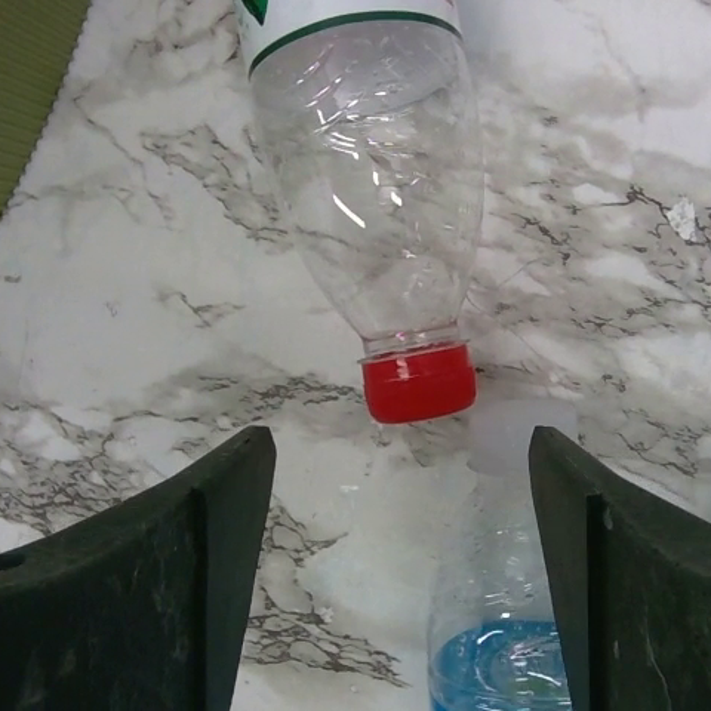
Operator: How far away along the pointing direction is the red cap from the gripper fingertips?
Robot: 1.1in
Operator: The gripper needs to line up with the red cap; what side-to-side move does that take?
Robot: right 0.2in
